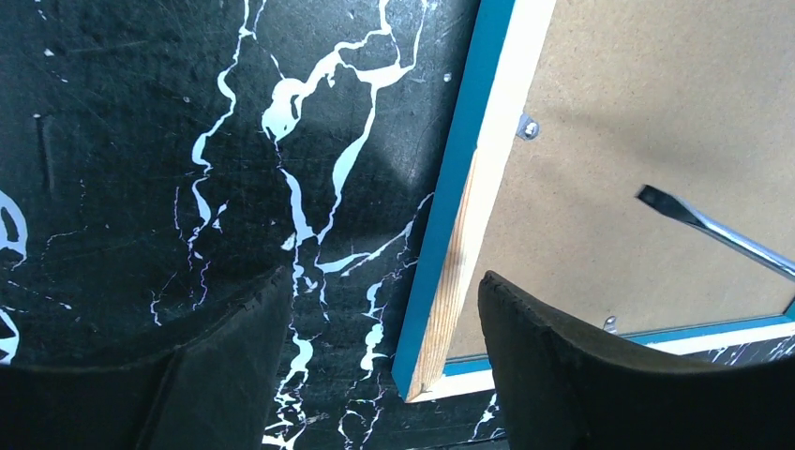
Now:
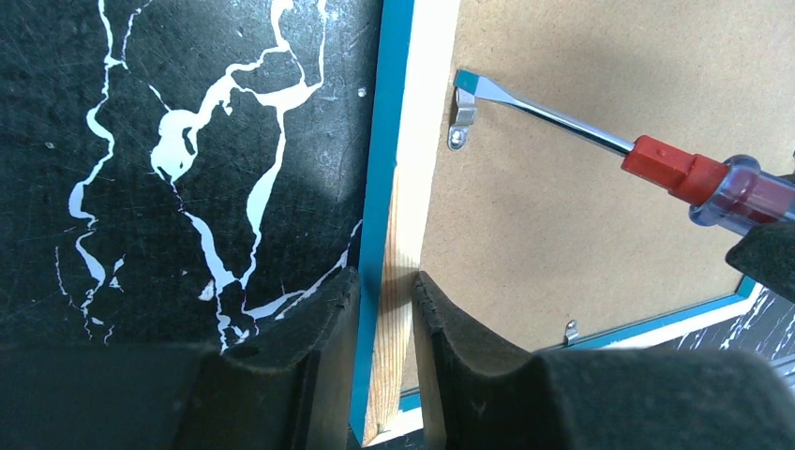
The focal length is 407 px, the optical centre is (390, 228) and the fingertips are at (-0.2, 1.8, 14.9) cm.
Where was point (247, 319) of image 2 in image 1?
[318, 272]
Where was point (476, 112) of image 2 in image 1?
[552, 107]
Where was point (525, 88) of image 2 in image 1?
[601, 88]
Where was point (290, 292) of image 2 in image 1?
[357, 253]
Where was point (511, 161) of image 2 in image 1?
[577, 156]
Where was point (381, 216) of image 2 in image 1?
[455, 193]
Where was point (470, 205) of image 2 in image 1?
[533, 193]
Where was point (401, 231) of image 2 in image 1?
[470, 209]
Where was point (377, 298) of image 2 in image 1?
[439, 269]
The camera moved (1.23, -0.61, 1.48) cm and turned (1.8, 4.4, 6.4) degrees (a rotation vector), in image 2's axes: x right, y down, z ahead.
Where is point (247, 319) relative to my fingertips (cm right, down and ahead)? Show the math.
In image 1: (318, 272)
Lens distortion: small
Without the rotation = (318, 272) rotated by (-1.8, -4.4, -6.4) degrees = (291, 295)
Shift in x = 291 - 247 = 44 px
Pixels from centre = 291 - 390 = -99 px
Depth = (focal length × move right - pixels from centre × move ahead) / shift = (407 × 1.23 - (-99) × 1.48) / 44 = (500.61 - (-146.52)) / 44 = 647.13 / 44 = 14.7 cm
Right of the camera = (x - centre x) × depth / focal length = (247 - 390) × 14.7 / 407 = -5.2 cm
Down from the camera = (y - centre y) × depth / focal length = (319 - 228) × 14.7 / 407 = 3.3 cm
From the fingertips = (right, down, depth) - fingertips = (-5.2, 3.3, 14.7) - (-0.2, 1.8, 14.9) = (-5.0, 1.5, -0.2) cm
Between the fingers? maybe
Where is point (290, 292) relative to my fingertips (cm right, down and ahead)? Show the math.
In image 1: (357, 253)
Lens distortion: small
Without the rotation = (357, 253) rotated by (-1.8, -4.4, -6.4) degrees = (329, 271)
Shift in x = 329 - 290 = 39 px
Pixels from centre = 329 - 390 = -61 px
Depth = (focal length × move right - pixels from centre × move ahead) / shift = (407 × 1.23 - (-61) × 1.48) / 39 = (500.61 - (-90.28)) / 39 = 590.89 / 39 = 15.2 cm
Right of the camera = (x - centre x) × depth / focal length = (290 - 390) × 15.2 / 407 = -3.7 cm
Down from the camera = (y - centre y) × depth / focal length = (292 - 228) × 15.2 / 407 = 2.4 cm
From the fingertips = (right, down, depth) - fingertips = (-3.7, 2.4, 15.2) - (-0.2, 1.8, 14.9) = (-3.5, 0.6, 0.3) cm
Between the fingers? maybe
